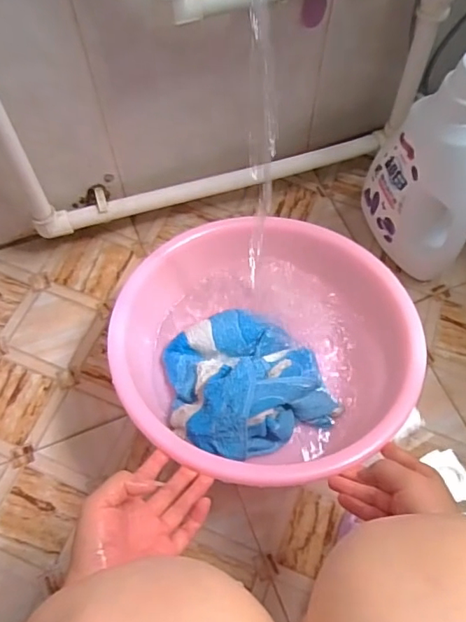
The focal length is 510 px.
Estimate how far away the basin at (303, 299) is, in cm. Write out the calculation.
Opposite edges: (106, 353), (428, 353)
Real span ≈ 37.0 cm
Span in the image = 428 - 106 = 322 px
Depth = focal length · real span / span in the image = 510 · 37.0 / 322 = 58.6 cm
